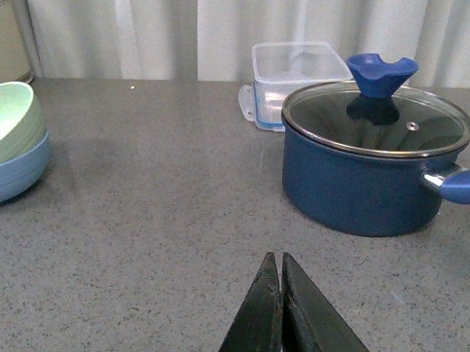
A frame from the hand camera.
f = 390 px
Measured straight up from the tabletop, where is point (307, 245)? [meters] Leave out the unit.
0.000
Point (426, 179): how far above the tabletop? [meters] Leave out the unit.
0.066
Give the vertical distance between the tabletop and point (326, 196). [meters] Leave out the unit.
0.036
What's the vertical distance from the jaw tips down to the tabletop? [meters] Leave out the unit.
0.150
